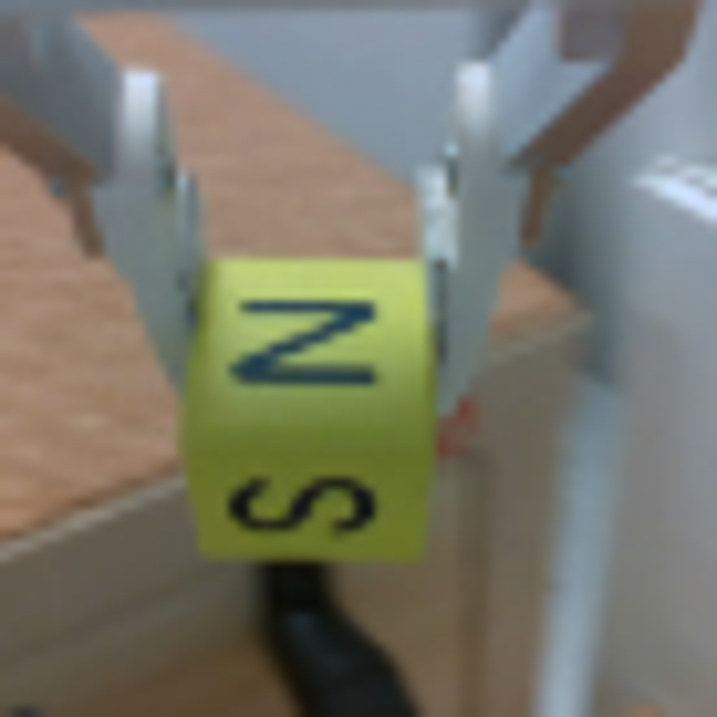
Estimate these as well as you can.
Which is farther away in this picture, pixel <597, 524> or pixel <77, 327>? Pixel <597, 524> is more distant.
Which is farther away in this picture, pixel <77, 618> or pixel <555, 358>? Pixel <555, 358> is more distant.
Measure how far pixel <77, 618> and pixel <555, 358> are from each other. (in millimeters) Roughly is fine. Just about 172 millimeters.
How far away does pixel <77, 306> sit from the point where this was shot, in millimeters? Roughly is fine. That's 352 millimeters.
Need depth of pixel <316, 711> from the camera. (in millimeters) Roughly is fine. Estimated at 324 millimeters.
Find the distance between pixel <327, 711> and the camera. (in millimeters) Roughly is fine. Estimated at 320 millimeters.
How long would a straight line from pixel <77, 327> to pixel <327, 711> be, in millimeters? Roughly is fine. About 140 millimeters, straight-line.
